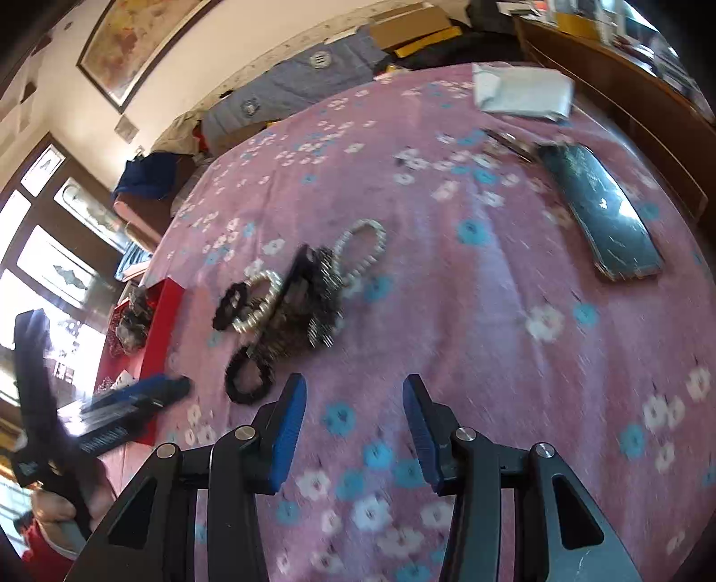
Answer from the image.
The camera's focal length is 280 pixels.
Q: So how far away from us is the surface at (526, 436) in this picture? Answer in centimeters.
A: ~12.1 cm.
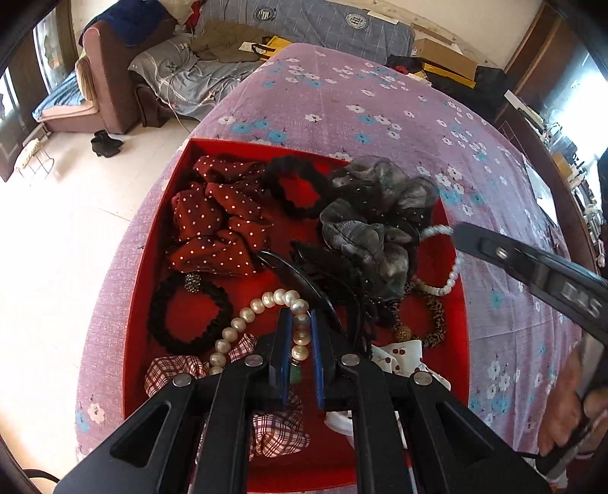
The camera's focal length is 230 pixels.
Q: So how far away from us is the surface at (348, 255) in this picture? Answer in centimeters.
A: ~14.0 cm.
